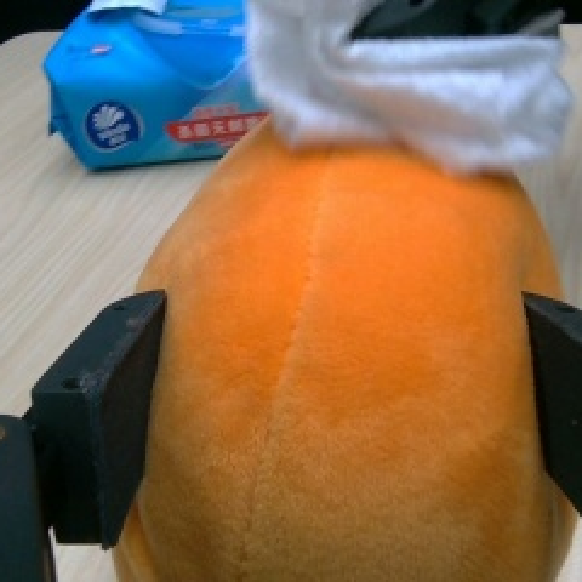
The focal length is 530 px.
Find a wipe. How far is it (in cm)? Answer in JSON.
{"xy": [406, 83], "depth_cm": 8.9}
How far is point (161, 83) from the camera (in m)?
0.284
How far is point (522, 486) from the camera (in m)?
0.071
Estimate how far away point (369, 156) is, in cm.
8.6
